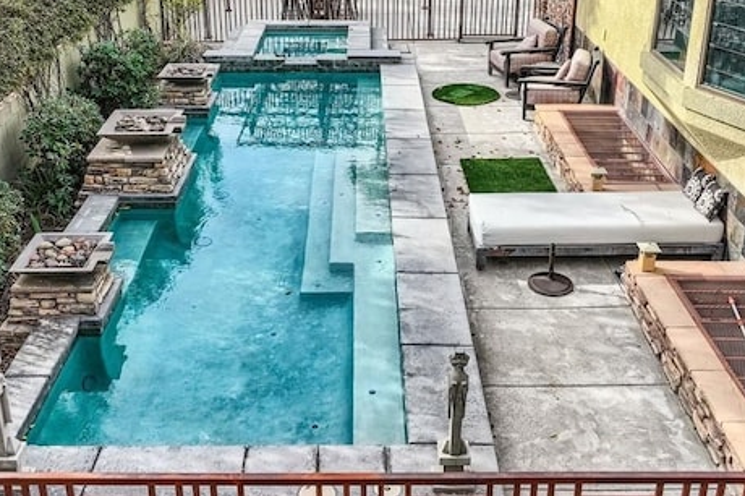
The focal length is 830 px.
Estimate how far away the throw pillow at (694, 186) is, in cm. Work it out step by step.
Opposite edges: (703, 168), (688, 198)
Actual span ≈ 38.2 cm
Span in the image = √((703 − 688)² + (198 − 168)²) = 34 px
Distance from the camera = focal length × actual span / span in the image = 830 × 38.2 / 34 = 932.5 cm
